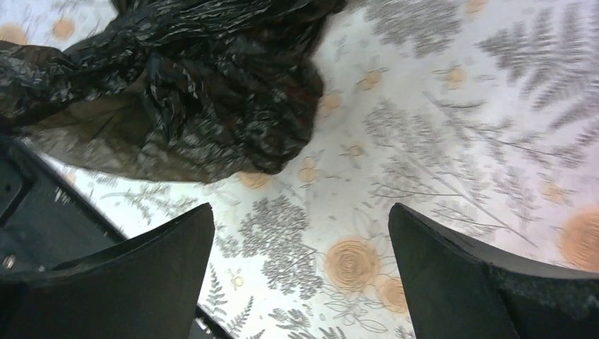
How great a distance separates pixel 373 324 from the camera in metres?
0.233

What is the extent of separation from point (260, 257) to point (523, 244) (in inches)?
7.76

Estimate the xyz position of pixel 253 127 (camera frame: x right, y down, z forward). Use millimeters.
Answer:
(-33, -31, 209)

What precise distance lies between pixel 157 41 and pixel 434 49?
193 mm

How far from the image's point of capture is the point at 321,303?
9.35 inches

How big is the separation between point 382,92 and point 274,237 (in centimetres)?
14.1

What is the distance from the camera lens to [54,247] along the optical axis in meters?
0.264

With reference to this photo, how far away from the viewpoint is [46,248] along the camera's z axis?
265 millimetres

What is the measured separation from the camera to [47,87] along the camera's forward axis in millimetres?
164

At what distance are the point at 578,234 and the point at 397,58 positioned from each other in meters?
0.182

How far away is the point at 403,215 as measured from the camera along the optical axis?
12.7cm

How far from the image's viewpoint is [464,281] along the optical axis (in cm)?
8.0

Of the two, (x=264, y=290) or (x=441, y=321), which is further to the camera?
(x=264, y=290)

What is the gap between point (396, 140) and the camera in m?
0.232

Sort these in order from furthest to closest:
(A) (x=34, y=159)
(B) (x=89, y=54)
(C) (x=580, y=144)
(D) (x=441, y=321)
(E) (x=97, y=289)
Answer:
(A) (x=34, y=159) > (C) (x=580, y=144) > (B) (x=89, y=54) > (D) (x=441, y=321) > (E) (x=97, y=289)

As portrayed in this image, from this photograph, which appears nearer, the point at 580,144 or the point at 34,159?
the point at 580,144

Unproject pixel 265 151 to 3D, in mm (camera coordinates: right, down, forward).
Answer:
(-27, -16, 221)

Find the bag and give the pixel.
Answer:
(176,92)
